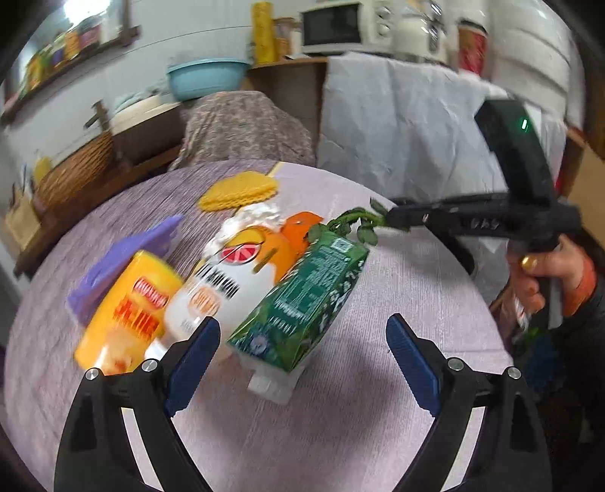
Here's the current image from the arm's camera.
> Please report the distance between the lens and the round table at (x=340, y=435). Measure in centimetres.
12.4
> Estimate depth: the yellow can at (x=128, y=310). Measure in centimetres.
13.0
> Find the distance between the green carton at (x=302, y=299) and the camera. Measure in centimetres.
14.7
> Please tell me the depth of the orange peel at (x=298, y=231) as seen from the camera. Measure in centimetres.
22.8
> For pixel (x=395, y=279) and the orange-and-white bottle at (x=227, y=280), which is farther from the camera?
pixel (x=395, y=279)
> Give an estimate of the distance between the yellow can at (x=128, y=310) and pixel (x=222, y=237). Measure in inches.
4.1
